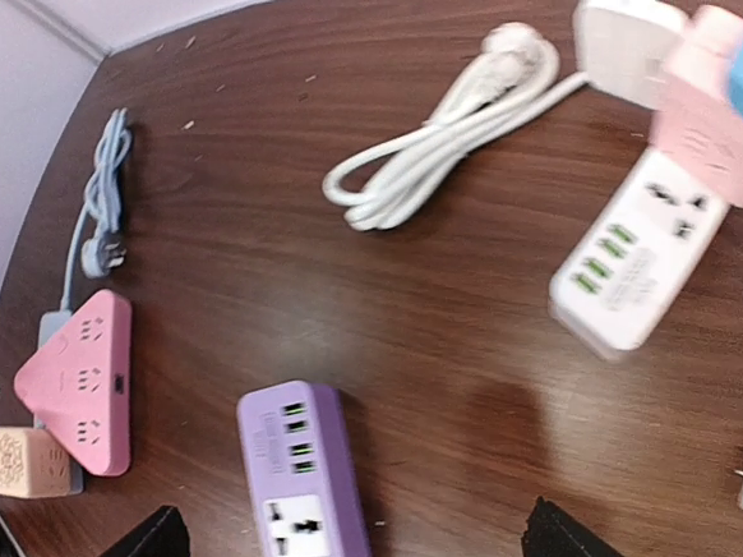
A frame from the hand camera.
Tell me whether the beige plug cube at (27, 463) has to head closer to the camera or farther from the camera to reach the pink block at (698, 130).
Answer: closer
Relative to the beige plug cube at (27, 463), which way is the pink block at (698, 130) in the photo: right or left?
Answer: right
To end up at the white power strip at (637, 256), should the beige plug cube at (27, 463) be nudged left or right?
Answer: right
